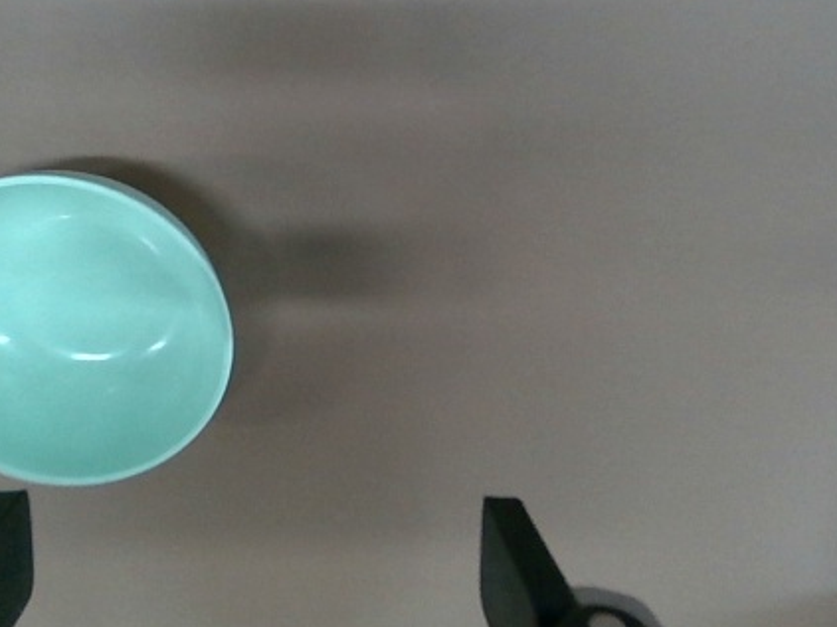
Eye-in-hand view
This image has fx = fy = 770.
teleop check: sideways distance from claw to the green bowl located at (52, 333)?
Left by 10.5 centimeters.
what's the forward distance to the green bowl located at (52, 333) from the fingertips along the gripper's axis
Around 18.2 centimeters.
